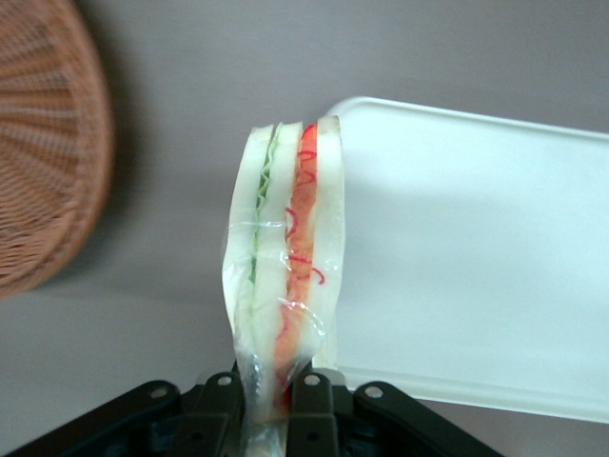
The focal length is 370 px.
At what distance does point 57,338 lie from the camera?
359 mm

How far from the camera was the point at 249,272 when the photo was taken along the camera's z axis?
0.132 metres

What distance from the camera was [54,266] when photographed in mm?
272

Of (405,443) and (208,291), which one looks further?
(208,291)

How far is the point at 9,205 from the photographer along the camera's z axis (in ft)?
0.991

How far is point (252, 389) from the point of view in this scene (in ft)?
0.398

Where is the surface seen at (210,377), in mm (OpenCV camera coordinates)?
(-31, 47, 119)

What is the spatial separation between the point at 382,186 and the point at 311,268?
19.0 centimetres

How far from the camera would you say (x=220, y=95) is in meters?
0.288

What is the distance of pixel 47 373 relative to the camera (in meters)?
0.373

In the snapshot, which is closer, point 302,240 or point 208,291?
point 302,240

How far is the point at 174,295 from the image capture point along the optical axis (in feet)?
1.122

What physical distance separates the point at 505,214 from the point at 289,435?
0.950 feet

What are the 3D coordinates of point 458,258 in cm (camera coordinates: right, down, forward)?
(13.3, 2.2, 32.3)

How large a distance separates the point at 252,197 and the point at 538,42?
0.862ft

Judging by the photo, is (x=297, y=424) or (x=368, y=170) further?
(x=368, y=170)

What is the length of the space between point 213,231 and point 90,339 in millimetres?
171

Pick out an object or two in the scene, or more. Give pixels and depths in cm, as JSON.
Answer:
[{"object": "sandwich", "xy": [283, 276], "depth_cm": 13.0}]
